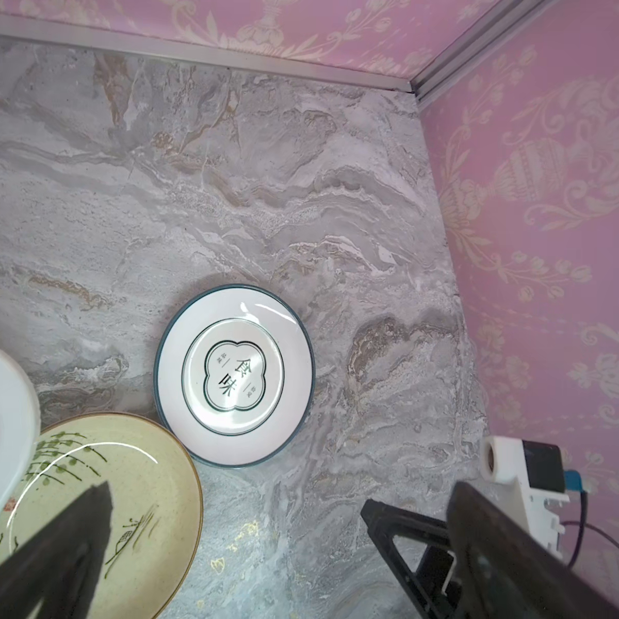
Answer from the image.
Prompt: Judging by the photo, are the gripper fingertips left of the plate at pixel (x=233, y=372) or right of it?
Response: Right.

Prompt: Will moving the gripper forward by 14 centimetres overshoot the plate at pixel (x=233, y=372) at the fingertips? Write 1 for yes and 0 for no.
Response: 0

